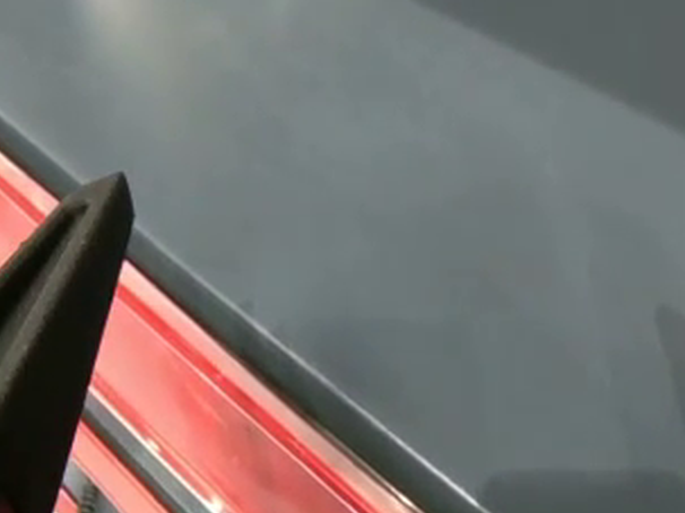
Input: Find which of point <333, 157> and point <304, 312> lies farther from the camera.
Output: Point <333, 157>
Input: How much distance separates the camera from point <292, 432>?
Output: About 0.181 m
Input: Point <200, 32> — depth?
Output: About 0.269 m
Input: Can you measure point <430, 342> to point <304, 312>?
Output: About 0.035 m
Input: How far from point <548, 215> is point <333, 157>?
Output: About 0.069 m
